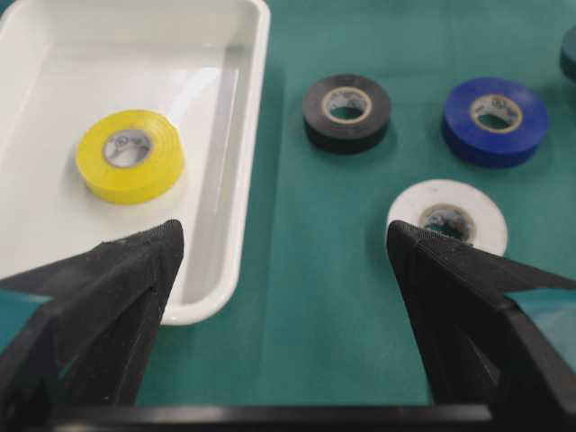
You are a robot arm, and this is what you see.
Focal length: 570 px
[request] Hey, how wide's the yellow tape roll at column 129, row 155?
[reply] 73 mm
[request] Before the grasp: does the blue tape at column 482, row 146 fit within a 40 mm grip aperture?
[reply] no
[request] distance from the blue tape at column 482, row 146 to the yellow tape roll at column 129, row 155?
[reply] 259 mm
